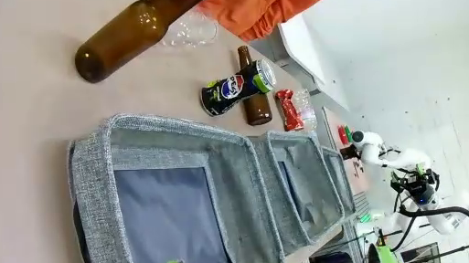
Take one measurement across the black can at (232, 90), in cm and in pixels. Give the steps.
Physical size ≈ 13.7 cm
Edges: (202, 105), (273, 71)
Apparent size = √((273 − 202)² + (105 − 71)²) = 79 px
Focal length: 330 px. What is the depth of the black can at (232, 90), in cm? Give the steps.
Depth = focal length × physical size / apparent size = 330 × 13.7 / 79 = 57.2 cm
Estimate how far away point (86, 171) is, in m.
0.274
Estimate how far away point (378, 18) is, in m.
2.733
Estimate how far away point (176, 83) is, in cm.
52.1
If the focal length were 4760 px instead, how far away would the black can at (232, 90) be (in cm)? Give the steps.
Depth = focal length × physical size / apparent size = 4760 × 13.7 / 79 = 825.5 cm
